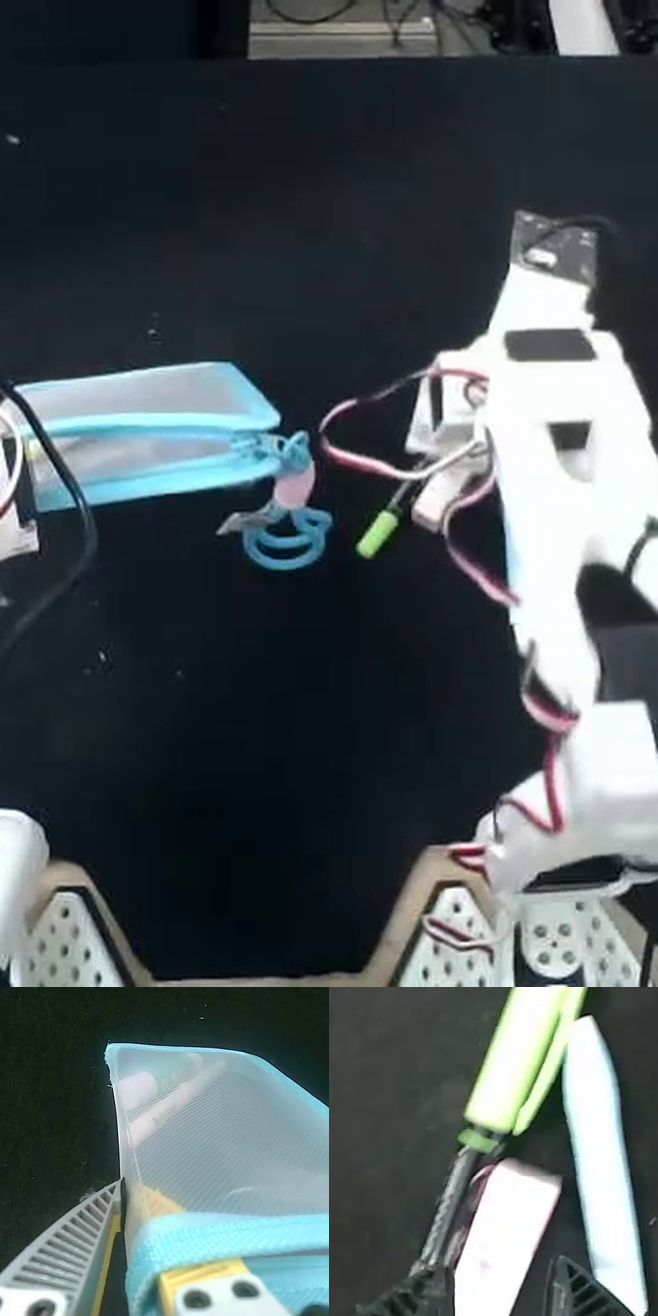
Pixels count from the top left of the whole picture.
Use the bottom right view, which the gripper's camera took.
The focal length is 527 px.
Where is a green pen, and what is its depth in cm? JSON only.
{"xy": [523, 1038], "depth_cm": 12.0}
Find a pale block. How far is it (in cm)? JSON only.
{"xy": [490, 1261], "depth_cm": 13.2}
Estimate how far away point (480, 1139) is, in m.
0.129
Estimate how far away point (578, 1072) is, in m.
0.126
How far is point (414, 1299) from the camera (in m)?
0.115
